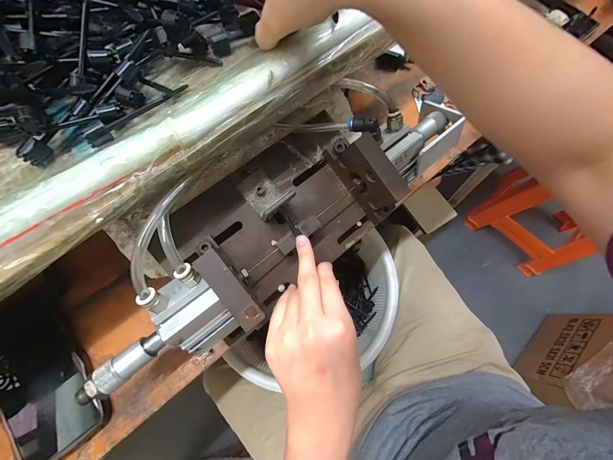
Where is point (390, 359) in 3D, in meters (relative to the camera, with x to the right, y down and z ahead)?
(0.140, 0.216, 0.428)

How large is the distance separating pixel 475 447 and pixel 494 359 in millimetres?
244

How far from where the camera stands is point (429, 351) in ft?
1.309

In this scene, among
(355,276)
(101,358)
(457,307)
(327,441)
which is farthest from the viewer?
(355,276)

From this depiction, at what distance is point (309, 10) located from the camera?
169mm

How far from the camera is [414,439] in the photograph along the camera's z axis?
0.985ft

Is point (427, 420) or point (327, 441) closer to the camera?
point (327, 441)

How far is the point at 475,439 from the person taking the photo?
207 mm

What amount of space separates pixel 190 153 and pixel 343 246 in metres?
0.184

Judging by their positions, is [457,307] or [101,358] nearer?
[101,358]

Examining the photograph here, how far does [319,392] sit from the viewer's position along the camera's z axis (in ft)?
0.590

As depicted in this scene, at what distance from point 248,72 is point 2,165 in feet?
0.646

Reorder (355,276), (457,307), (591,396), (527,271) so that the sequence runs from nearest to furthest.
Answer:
1. (457,307)
2. (355,276)
3. (591,396)
4. (527,271)

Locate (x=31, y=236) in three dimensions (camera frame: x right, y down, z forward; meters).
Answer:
(-0.181, 0.004, 0.170)

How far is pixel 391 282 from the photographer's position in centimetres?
48.9

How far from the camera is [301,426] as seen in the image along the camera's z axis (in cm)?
18.6

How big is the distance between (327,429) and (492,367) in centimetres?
33.6

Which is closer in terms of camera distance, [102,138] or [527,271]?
[102,138]

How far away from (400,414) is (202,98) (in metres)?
0.410

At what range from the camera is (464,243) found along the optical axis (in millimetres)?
1087

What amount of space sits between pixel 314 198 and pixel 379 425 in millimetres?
304

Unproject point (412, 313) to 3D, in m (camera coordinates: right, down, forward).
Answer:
(0.180, 0.141, 0.437)

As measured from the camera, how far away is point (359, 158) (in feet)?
0.801
